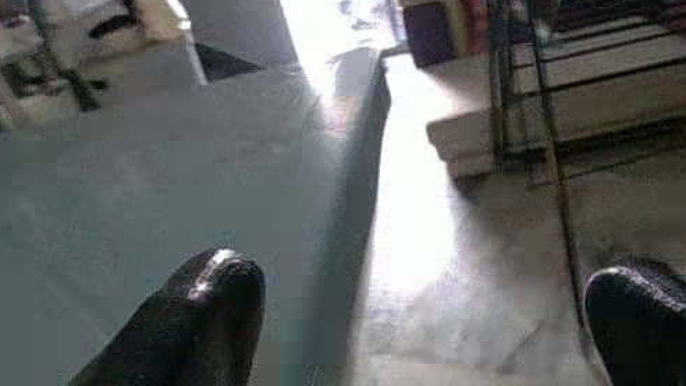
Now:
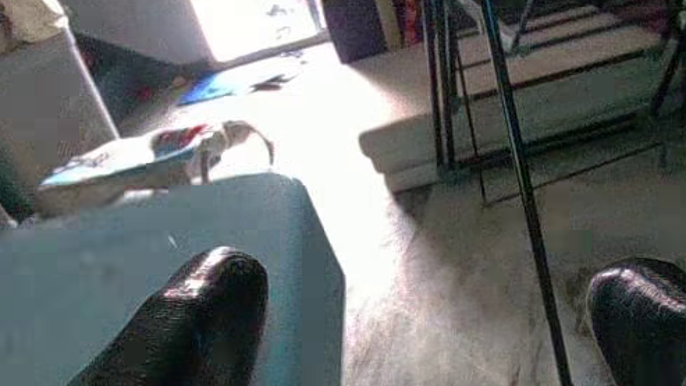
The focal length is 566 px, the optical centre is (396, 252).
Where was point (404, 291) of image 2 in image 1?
[454, 255]
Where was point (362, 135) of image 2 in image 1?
[429, 125]
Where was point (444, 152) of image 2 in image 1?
[500, 144]
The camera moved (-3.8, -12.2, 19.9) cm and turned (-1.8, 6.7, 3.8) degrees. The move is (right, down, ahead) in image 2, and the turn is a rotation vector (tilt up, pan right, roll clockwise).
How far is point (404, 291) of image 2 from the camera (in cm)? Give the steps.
Same point in image 1: (454, 255)
Lens distortion: small
Without the rotation = (454, 255) rotated by (1.8, -6.7, -3.8) degrees = (387, 236)
Disparity in y = 236 - 291 = -55 px
Pixels from centre = 236 - 252 = -16 px
Depth = (focal length * move down - pixels from centre * move ahead) / disparity = (566 * (-12.2) - (-16) * 19.9) / (-55) = (-6905.2 - (-318.4)) / (-55) = -6586.8 / (-55) = 119.8 cm
